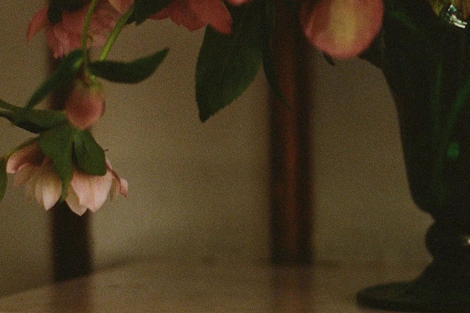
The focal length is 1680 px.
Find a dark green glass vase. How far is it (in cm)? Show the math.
Position in the image: (459, 143)
Edge pixels: (451, 9), (457, 312)
Apparent size = sqrt((457 - 451)^2 + (312 - 9)^2) = 303 px
True size ≈ 17.0 cm
Depth = focal length * true size / apparent size = 1680 * 17.0 / 303 = 94.3 cm
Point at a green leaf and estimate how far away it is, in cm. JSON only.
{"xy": [230, 59], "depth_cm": 82.1}
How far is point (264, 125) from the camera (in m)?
1.182
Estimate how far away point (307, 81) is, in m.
1.171
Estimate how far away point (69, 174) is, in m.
0.809
